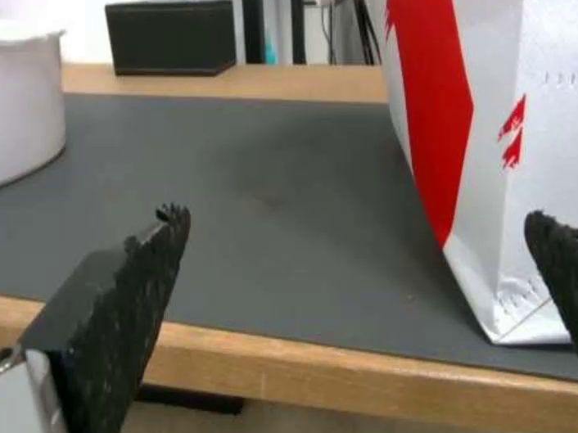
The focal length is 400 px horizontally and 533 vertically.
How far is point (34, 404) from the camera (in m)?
0.062
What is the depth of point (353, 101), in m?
0.566
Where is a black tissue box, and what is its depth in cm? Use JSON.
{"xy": [158, 38], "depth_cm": 71.4}
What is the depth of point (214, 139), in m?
0.452
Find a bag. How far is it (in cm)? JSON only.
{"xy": [548, 51], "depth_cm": 16.5}
